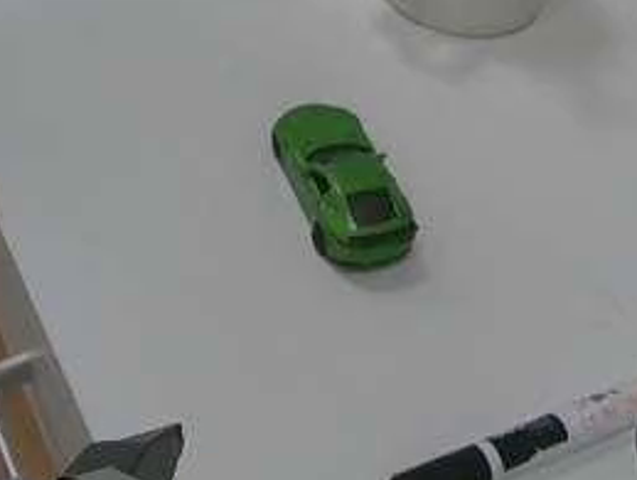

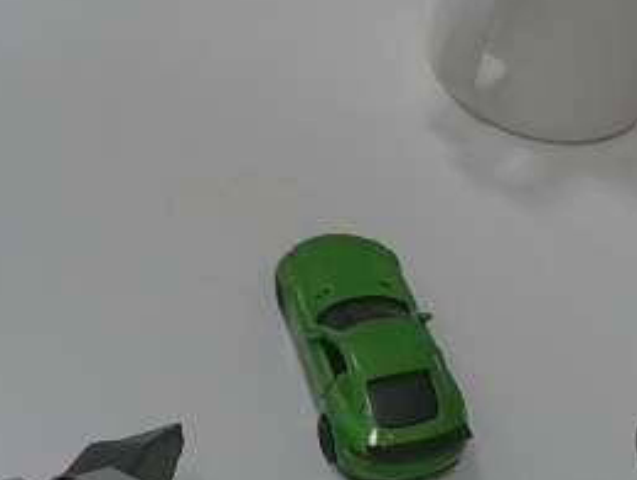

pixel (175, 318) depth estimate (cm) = 28.7
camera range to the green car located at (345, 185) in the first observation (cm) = 36.9
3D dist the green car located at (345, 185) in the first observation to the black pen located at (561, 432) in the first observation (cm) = 12.0
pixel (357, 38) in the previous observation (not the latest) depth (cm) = 46.1
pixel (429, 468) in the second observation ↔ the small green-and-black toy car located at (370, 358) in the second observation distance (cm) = 3.2
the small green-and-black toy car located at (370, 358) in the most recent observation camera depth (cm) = 25.6
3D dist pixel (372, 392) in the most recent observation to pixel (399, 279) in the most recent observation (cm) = 4.5
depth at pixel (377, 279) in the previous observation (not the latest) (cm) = 37.5
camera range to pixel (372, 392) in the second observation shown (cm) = 25.1
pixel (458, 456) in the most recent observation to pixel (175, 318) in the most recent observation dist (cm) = 9.2
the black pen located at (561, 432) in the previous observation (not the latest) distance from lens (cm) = 33.0
